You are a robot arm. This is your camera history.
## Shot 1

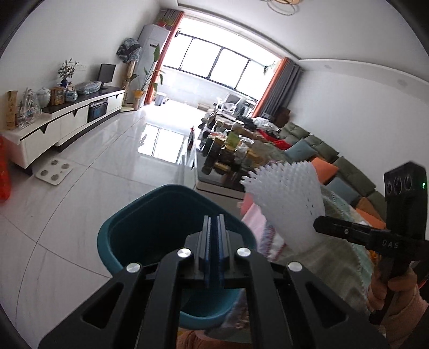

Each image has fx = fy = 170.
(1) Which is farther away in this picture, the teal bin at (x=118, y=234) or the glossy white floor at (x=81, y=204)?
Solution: the glossy white floor
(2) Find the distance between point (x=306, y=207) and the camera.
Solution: 17.0 centimetres
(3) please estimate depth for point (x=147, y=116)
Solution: 251.4 centimetres
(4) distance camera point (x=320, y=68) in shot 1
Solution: 230.5 centimetres
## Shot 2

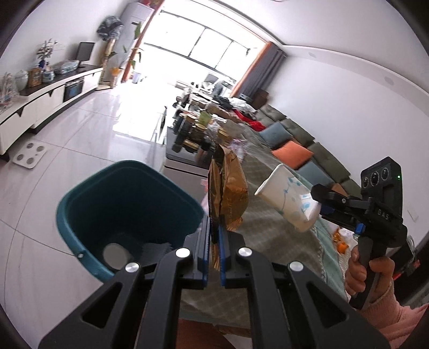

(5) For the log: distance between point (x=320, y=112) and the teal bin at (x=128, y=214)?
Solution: 270.1 centimetres
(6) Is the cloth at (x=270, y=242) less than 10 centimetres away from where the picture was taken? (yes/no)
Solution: no
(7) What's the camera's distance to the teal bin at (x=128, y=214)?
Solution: 30.0 centimetres
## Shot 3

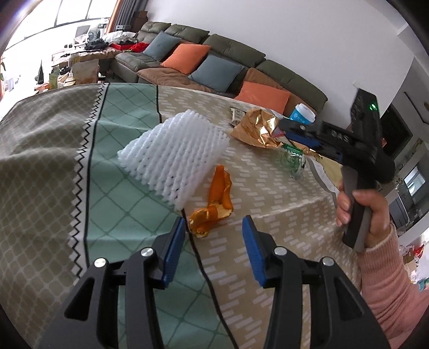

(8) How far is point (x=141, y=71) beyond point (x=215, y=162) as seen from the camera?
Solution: 97.3 centimetres
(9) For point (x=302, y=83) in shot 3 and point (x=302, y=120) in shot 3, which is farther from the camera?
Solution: point (x=302, y=83) in shot 3
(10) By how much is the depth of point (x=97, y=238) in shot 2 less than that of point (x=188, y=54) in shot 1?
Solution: 336.0 centimetres
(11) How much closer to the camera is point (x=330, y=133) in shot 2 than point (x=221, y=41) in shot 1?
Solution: 146.1 centimetres
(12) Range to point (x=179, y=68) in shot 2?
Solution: 368.3 centimetres
